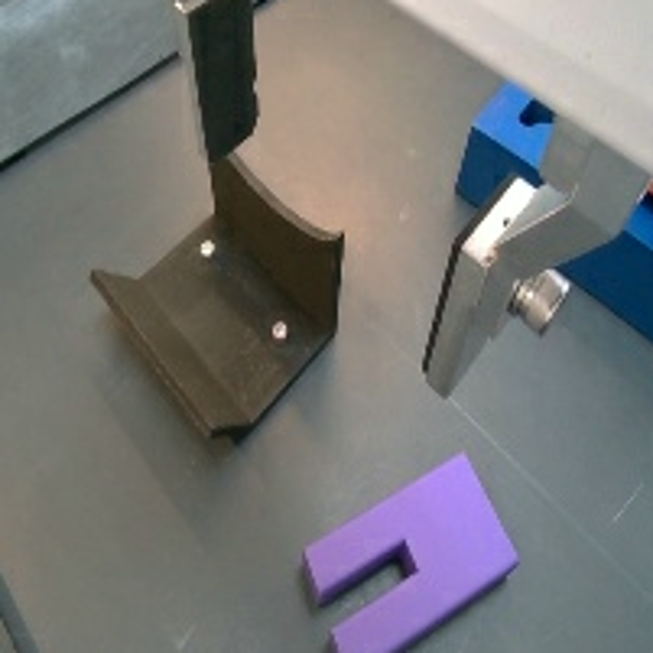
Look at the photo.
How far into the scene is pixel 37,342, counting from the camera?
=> 0.330 m
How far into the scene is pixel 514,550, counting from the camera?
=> 0.267 m
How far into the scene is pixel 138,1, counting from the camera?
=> 0.449 m
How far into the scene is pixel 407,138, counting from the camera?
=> 0.438 m
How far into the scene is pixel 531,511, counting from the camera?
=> 0.297 m
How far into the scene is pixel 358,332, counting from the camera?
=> 0.347 m
